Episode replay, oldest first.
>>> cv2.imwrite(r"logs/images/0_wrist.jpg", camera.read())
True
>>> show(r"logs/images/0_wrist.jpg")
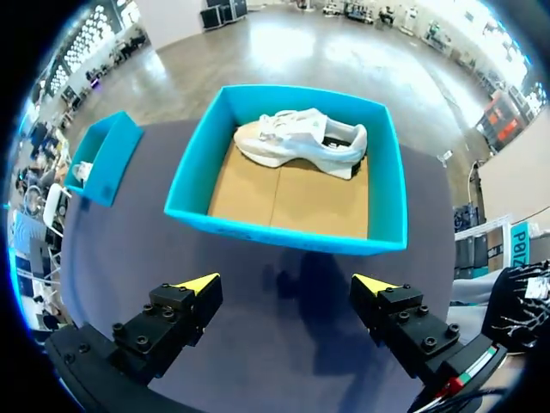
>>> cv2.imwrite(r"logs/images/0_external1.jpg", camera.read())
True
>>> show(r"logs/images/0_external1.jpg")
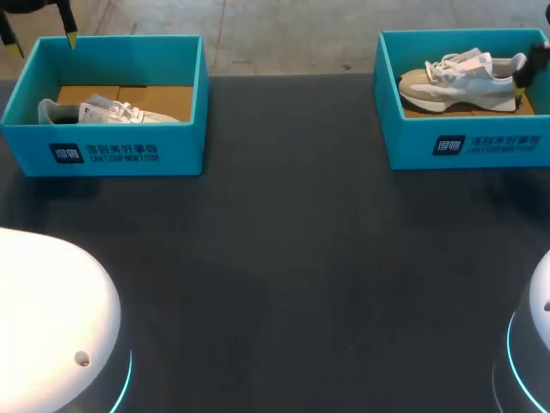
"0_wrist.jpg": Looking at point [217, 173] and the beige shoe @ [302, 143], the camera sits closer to the beige shoe @ [302, 143].
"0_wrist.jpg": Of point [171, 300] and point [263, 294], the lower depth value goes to point [171, 300].
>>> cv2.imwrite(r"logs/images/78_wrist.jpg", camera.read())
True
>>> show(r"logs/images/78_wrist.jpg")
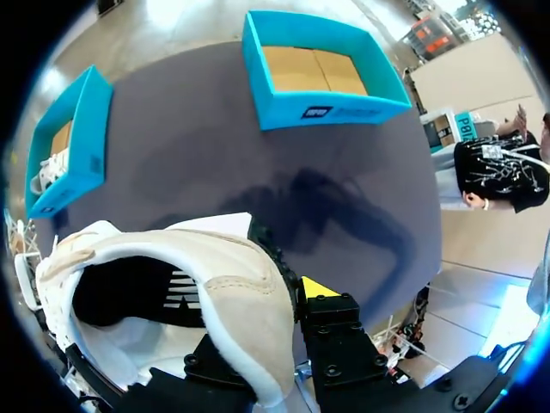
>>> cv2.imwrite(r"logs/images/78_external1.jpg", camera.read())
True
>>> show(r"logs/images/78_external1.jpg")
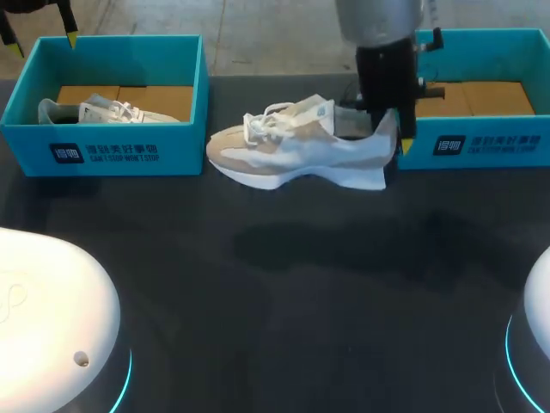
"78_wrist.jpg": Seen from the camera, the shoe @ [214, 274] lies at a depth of 6.7 cm.
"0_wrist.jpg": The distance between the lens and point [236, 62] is 180.6 cm.
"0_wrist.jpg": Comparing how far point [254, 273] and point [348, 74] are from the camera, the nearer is point [254, 273].
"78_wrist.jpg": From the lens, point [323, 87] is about 39.8 cm away.
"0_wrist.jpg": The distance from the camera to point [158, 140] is 45.5 cm.
